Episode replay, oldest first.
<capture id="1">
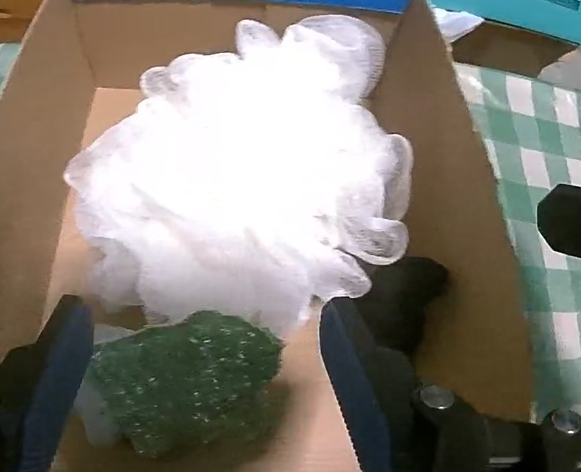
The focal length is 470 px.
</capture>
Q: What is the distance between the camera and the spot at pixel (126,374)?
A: 18.5 centimeters
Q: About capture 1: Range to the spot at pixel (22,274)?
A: 21.7 centimeters
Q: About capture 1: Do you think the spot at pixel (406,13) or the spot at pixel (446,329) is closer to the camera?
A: The spot at pixel (446,329)
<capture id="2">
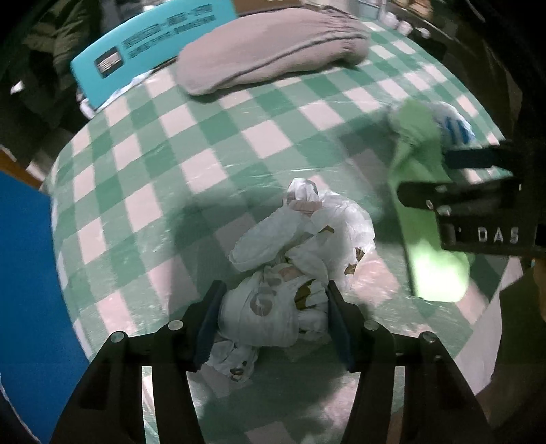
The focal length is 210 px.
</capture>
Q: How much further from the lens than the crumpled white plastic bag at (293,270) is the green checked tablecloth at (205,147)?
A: 5.6 centimeters
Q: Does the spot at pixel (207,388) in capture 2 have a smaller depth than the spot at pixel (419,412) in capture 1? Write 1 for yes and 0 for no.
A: 0
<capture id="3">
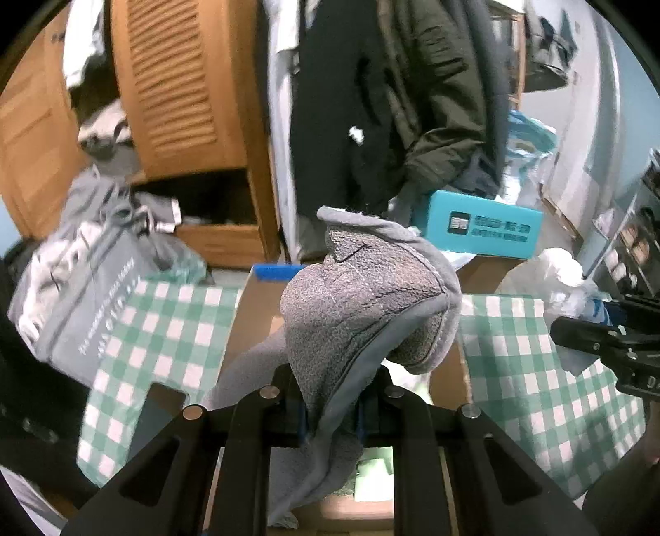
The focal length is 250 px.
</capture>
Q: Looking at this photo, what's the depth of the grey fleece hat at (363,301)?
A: 8.1 centimeters
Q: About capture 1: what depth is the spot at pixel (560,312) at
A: 30.4 centimeters
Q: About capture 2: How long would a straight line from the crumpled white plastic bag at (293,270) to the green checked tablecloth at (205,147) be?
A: 12.6 centimeters
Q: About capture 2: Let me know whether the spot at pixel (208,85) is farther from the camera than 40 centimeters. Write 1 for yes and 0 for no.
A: 0
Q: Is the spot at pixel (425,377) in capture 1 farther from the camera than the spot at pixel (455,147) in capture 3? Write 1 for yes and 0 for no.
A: 0
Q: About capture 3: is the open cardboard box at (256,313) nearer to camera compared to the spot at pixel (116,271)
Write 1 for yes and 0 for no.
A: 1
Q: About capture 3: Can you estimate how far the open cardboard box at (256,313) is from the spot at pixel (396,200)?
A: 47.6 centimeters
